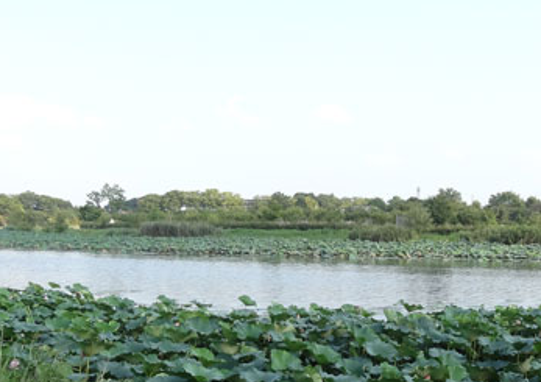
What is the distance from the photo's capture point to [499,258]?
93.3 feet

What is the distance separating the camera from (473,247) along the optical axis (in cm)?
3270

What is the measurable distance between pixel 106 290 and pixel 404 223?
33.3 m

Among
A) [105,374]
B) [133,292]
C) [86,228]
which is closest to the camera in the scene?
[105,374]

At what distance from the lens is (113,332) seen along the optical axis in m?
5.63

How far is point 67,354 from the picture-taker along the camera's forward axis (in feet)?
16.1

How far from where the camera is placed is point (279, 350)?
4411 mm

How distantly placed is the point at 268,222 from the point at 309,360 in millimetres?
48909

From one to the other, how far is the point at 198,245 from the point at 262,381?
32592mm

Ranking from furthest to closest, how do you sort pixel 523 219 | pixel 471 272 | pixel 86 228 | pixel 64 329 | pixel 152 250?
pixel 86 228 > pixel 523 219 > pixel 152 250 > pixel 471 272 > pixel 64 329

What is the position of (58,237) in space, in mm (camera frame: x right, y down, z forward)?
(-13817, 3251, 47174)

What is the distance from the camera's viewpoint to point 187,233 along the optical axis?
47.2m

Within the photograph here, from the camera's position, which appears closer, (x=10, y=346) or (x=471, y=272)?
(x=10, y=346)

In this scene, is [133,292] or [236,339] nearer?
[236,339]

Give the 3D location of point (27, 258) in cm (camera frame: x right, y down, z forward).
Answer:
(-1007, 292, 3002)

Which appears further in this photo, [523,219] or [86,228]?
[86,228]

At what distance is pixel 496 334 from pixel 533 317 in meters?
0.94

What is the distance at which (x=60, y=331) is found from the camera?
5568mm

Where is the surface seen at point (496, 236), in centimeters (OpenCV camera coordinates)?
(1327, 263, 3892)

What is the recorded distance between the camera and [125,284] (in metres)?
17.5

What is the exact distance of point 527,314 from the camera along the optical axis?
5.86 meters

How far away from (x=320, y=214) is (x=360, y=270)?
3881cm

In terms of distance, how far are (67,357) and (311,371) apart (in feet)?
6.01
